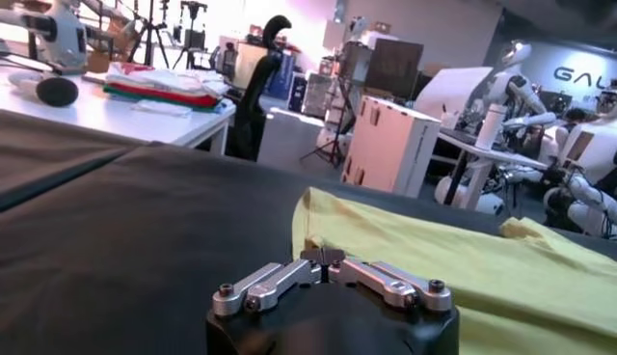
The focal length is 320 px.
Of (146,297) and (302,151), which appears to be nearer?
(146,297)

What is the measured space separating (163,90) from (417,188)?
94.2 cm

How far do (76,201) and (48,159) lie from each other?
5.09 inches

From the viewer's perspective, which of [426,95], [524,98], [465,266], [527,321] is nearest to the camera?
[527,321]

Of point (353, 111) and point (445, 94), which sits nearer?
point (445, 94)

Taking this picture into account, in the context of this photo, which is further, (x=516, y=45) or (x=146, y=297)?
(x=516, y=45)

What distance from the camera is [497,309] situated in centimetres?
31.0

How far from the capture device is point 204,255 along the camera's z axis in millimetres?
294

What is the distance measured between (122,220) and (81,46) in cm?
255.8

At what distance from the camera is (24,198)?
0.311 m

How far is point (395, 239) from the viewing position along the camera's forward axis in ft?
1.291

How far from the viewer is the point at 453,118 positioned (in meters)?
2.265

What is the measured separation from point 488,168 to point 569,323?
50.74 inches

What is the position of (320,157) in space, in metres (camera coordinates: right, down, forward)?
(0.133, -0.244, 3.705)

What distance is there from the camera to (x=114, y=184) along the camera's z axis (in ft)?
1.229

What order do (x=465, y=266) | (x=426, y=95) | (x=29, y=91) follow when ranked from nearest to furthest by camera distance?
1. (x=465, y=266)
2. (x=29, y=91)
3. (x=426, y=95)

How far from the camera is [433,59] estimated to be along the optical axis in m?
7.815

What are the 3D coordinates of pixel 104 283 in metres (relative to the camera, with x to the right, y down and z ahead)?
(-0.154, 0.078, 0.236)

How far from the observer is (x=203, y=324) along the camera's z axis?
0.732 feet

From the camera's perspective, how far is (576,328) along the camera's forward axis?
30.3cm

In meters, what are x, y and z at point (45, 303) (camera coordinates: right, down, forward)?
(-0.175, 0.083, 0.209)

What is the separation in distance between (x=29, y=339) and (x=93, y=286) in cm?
4.7

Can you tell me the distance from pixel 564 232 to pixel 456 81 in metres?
2.200
